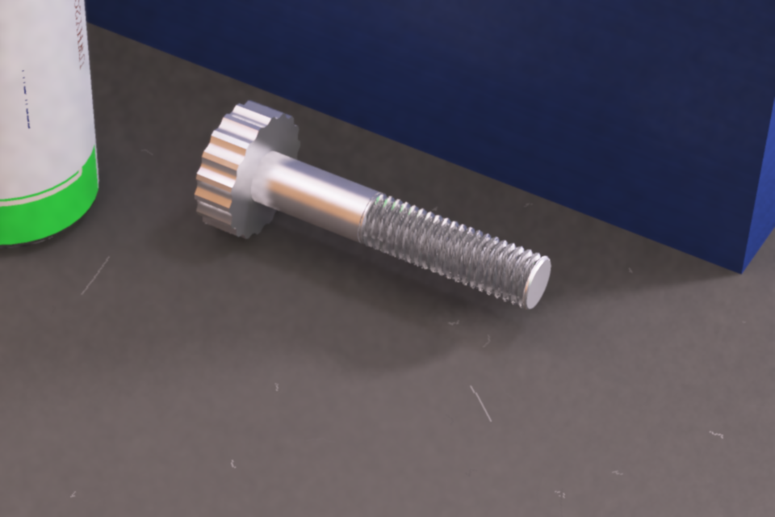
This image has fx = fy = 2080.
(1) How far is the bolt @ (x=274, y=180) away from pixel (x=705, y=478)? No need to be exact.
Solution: roughly 0.15 m
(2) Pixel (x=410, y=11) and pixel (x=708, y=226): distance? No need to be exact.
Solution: roughly 0.11 m
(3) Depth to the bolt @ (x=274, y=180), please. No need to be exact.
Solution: roughly 0.59 m
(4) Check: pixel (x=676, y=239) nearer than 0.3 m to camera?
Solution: nope
